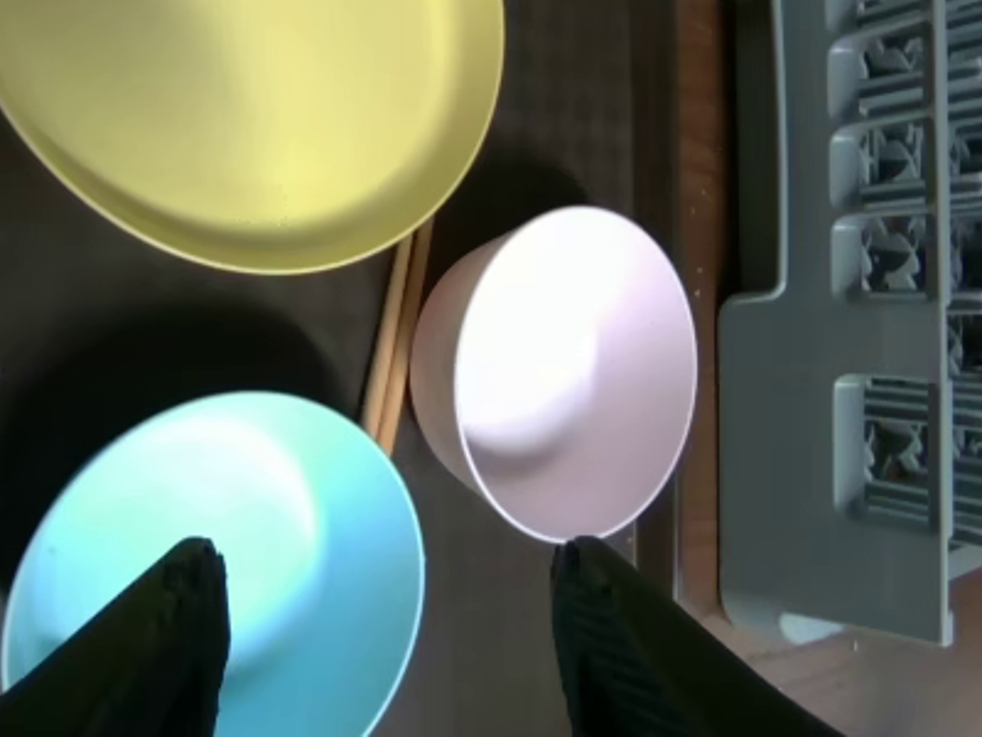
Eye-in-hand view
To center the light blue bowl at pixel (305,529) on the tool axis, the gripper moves 1 inch to the left and 5 inches down.
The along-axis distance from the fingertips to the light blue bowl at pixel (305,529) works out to 5 inches.
